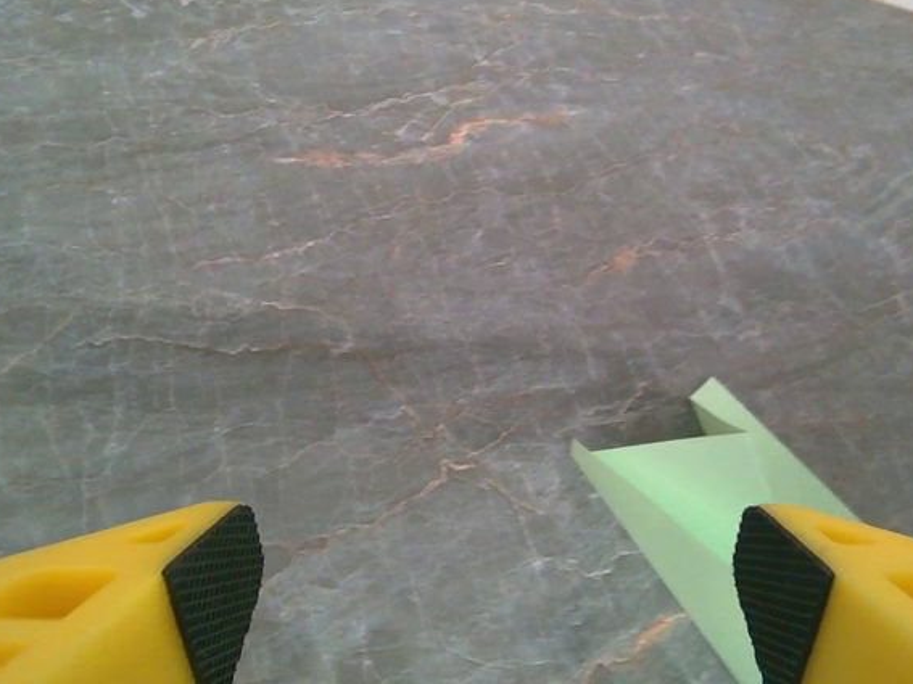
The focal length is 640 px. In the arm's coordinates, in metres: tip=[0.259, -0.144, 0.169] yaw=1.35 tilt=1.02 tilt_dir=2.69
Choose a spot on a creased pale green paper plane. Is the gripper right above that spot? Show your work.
Creased pale green paper plane: at (678, 494)
Spot straight below the gripper: (351, 609)
Error right in the image ≈ 0.141 m
Error up in the image ≈ 0.050 m
Image right, in the arm's axes = (cos(yaw), sin(yaw)) = (cos(1.35), sin(1.35)) = (0.219, 0.976)
Image up, in the arm's axes = (-sin(yaw), cos(yaw)) = (-0.976, 0.219)
Move = error right · image right + error up · image up = 0.141 · (0.219, 0.976) + 0.050 · (-0.976, 0.219) = (-0.018, 0.149) m
New position = tip + move = (0.259, -0.144) + (-0.018, 0.149) = (0.241, 0.005) m
Distance to move = √((-0.018)² + 0.149²) = 0.150 m
Lined up (within 0.02 m)? 0.150 ≥ 0.02, so no
